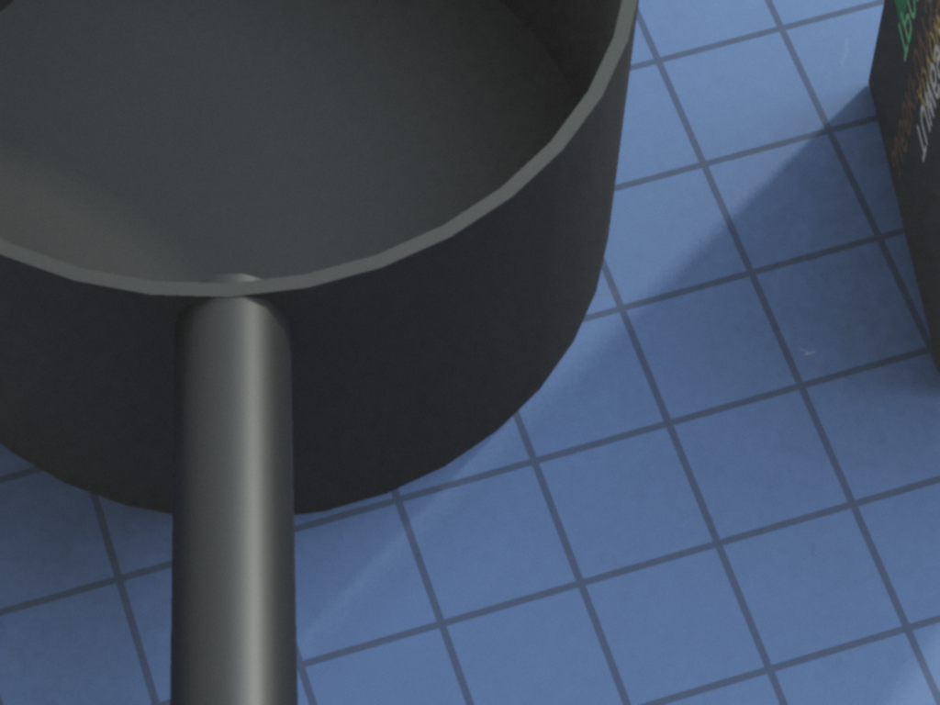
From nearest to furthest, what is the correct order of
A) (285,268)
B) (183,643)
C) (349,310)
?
1. (183,643)
2. (349,310)
3. (285,268)

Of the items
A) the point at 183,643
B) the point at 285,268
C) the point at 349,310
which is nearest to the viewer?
the point at 183,643

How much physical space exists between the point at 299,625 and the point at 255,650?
12.3 cm

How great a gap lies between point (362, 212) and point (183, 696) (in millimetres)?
198

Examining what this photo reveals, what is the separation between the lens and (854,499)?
65.9cm

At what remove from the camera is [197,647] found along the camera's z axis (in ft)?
1.711

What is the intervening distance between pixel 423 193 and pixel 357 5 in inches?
2.19

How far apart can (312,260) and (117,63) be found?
0.072 metres

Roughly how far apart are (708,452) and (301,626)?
9.7 cm

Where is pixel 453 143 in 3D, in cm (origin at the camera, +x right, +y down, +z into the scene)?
(-0.4, -4.8, 70.2)

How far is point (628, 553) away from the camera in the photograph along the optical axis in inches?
25.68

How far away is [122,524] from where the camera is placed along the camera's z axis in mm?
655

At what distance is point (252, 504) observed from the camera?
1.777 feet

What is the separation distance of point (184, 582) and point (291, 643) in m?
0.022

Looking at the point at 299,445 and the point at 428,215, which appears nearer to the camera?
the point at 299,445

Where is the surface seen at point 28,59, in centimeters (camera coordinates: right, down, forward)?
(-10.3, -6.9, 71.4)

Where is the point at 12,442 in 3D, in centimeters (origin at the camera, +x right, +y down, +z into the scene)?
(-9.9, 1.9, 65.9)

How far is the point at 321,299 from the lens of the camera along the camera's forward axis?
0.580 m

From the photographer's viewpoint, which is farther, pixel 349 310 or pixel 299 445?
pixel 299 445

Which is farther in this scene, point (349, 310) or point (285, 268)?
point (285, 268)

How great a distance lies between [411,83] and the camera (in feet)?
2.331

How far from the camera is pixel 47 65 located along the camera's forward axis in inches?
28.06

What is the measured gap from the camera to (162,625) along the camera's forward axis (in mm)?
643
